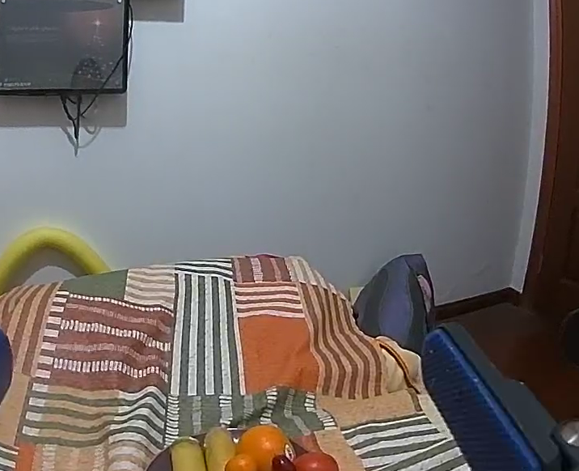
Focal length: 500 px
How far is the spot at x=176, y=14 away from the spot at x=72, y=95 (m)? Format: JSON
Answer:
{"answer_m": 0.40}
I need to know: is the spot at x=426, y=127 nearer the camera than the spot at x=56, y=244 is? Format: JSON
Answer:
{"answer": false}
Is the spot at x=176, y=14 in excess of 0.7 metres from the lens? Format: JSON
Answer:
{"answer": true}
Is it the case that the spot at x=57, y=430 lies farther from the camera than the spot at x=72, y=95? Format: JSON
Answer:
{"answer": false}
